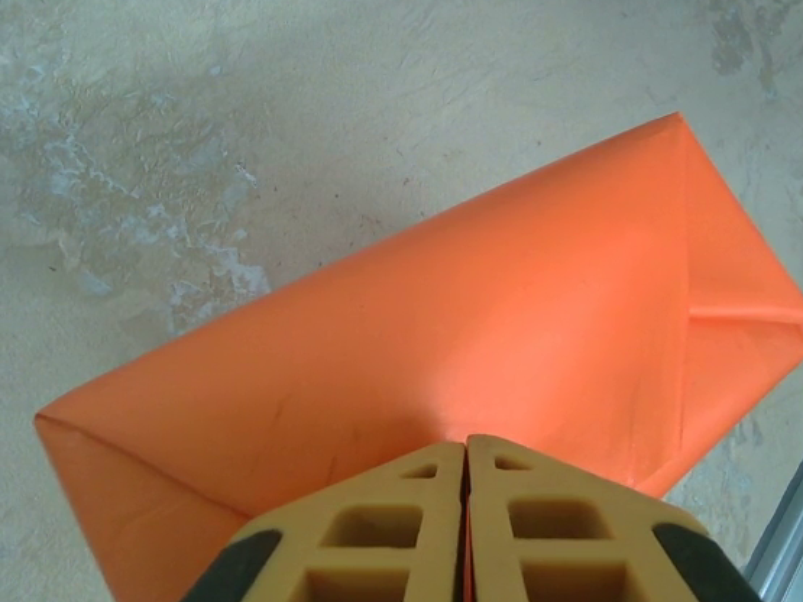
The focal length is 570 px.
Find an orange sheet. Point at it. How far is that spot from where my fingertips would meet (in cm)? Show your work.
Where the fingertips would meet: at (462, 461), depth ≈ 9.4 cm
Orange sheet: at (596, 313), depth ≈ 10.9 cm
Forward = object depth - fingertip depth = 10.9 - 9.4 = 1.5 cm
Right of the fingertips ≈ 2.6 cm
Down from the fingertips ≈ -2.3 cm
Straight-line distance = √(forward² + right² + down²) = √(1.5² + 2.6² + (-2.3)²) = 3.8 cm
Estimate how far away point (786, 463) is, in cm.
36.3
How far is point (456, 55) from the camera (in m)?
0.299
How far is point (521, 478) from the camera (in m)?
0.075
